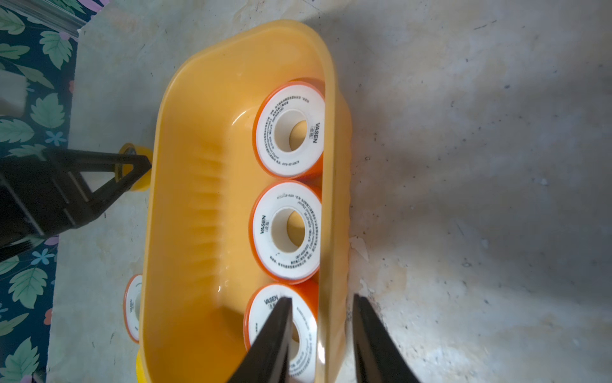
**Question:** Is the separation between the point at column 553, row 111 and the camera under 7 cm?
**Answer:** No

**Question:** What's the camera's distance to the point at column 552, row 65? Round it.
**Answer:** Somewhere near 12 cm.

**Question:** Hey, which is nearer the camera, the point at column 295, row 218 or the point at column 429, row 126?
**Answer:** The point at column 429, row 126 is closer.

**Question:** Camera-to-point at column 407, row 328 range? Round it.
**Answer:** Somewhere near 14 cm.

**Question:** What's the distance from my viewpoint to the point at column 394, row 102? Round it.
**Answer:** I'd say 16 cm.

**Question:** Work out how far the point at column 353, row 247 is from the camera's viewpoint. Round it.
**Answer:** Its depth is about 16 cm.

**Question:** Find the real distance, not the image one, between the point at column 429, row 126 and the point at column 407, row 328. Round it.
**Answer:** ~13 cm

